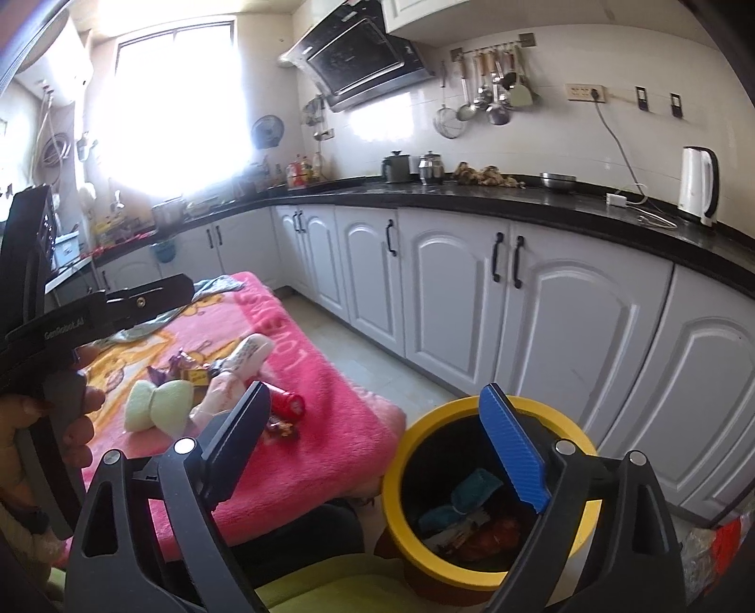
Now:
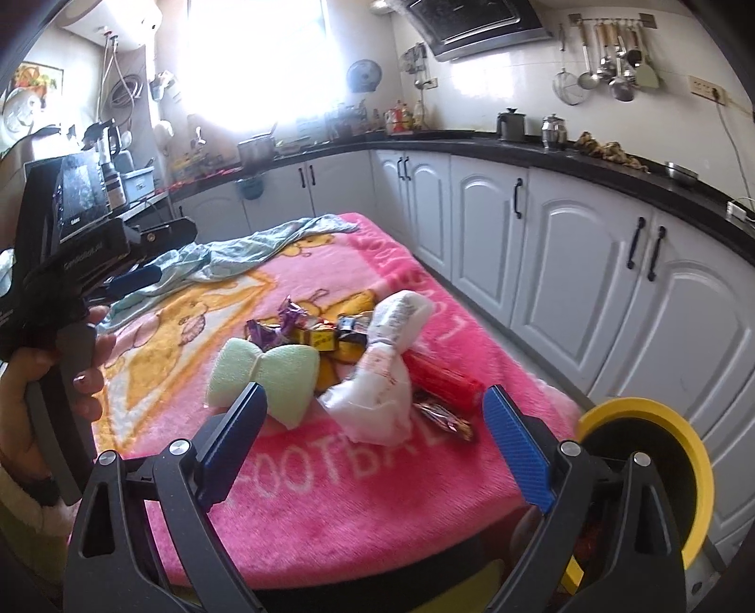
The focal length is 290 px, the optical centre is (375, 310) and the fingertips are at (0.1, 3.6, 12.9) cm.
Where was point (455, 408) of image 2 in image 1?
[282, 415]
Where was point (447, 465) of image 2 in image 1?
[277, 457]
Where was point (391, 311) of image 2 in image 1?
[238, 350]
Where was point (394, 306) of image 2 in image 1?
[241, 346]
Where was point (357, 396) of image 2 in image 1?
[205, 407]
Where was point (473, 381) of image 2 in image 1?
[294, 394]
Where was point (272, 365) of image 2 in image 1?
[161, 395]
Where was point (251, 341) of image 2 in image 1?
[149, 381]
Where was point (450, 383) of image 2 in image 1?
[274, 396]
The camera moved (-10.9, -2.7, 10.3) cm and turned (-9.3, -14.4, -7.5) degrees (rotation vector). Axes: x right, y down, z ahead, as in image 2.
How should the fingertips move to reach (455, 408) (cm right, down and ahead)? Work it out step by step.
Same point in image 1: (282, 415)
Lens distortion: too large to triangulate
Estimated depth ≈ 24.4 cm
Right of the camera ≈ 7.2 cm
Down from the camera ≈ 8.9 cm
From the fingertips = (right, down, depth) - fingertips = (7.2, 8.9, 24.4) - (0.1, 3.6, 12.9) = (7.1, 5.3, 11.5) cm
Between the fingers? no
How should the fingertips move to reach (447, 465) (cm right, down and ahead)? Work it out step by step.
Same point in image 1: (277, 457)
Lens distortion: too large to triangulate
Estimated depth ≈ 20.9 cm
Right of the camera ≈ 6.0 cm
Down from the camera ≈ 12.8 cm
From the fingertips = (right, down, depth) - fingertips = (6.0, 12.8, 20.9) - (0.1, 3.6, 12.9) = (5.9, 9.2, 8.0) cm
Between the fingers? no
